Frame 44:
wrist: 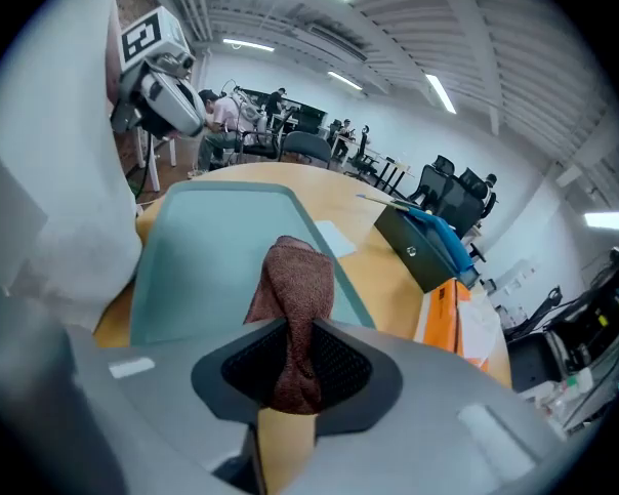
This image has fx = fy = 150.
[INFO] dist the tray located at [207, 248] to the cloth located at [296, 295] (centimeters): 13.5
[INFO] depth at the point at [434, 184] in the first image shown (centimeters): 159.7
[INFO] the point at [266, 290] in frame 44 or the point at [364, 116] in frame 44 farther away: point at [364, 116] in frame 44
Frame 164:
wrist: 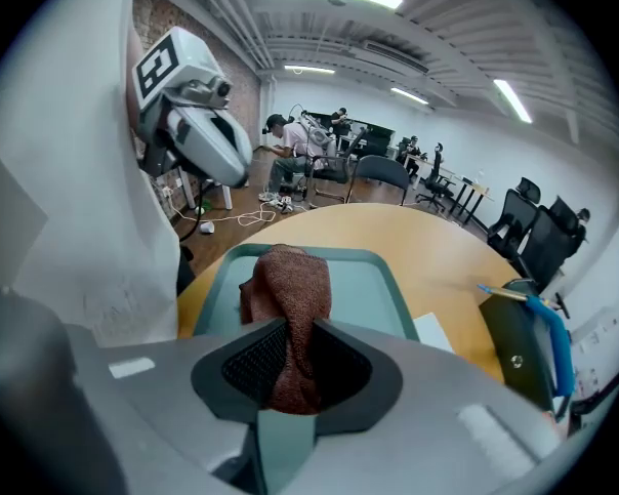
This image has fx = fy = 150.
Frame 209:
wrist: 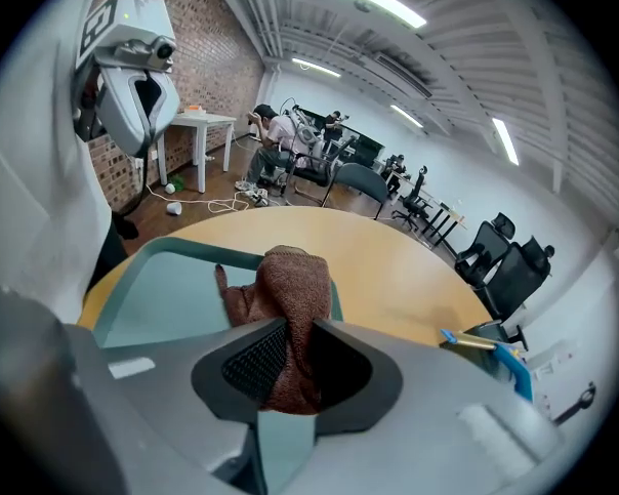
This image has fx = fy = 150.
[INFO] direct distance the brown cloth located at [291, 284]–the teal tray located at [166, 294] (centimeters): 13.3
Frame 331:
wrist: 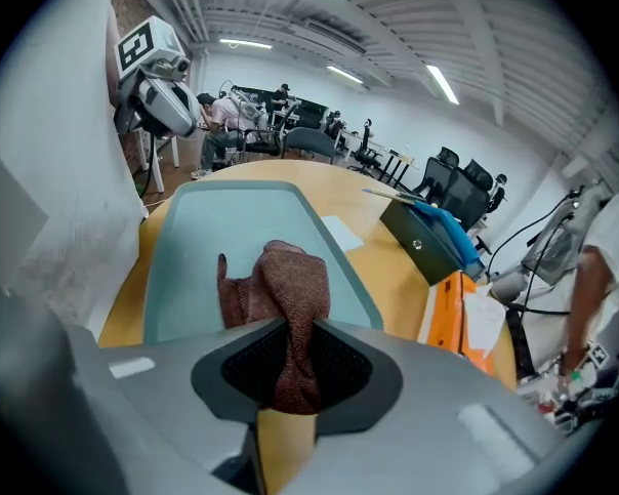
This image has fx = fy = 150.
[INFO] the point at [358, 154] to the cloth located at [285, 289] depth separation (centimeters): 270.2
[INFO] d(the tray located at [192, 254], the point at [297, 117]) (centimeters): 427.2
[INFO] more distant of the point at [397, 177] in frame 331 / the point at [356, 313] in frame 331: point at [397, 177] in frame 331
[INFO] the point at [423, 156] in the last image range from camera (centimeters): 282.0
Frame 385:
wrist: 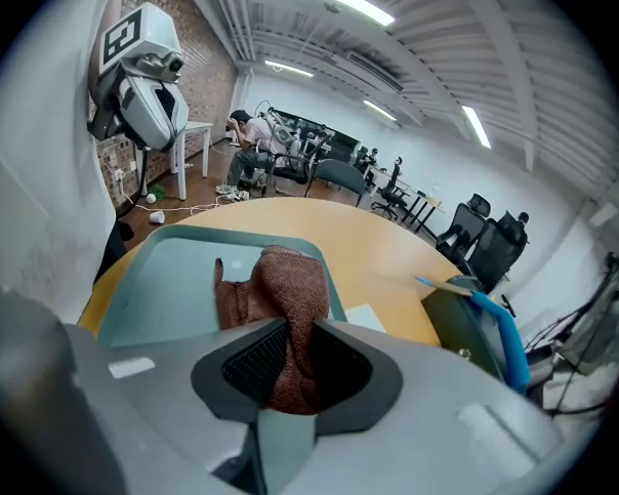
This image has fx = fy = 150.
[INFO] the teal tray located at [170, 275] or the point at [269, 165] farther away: point at [269, 165]
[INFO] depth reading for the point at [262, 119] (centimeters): 125.9
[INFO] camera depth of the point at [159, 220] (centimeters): 97.6
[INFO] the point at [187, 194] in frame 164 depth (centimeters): 143.1
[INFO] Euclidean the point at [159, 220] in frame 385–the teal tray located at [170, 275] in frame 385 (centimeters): 142.2
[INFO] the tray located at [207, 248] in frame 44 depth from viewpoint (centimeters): 17.4
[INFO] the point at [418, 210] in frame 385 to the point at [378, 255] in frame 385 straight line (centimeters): 408.6
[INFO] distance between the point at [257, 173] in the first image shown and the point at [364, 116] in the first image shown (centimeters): 525.5
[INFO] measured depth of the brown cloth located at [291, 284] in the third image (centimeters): 11.9
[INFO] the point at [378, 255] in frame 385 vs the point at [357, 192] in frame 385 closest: point at [378, 255] in frame 385
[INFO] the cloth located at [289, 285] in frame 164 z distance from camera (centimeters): 12.4
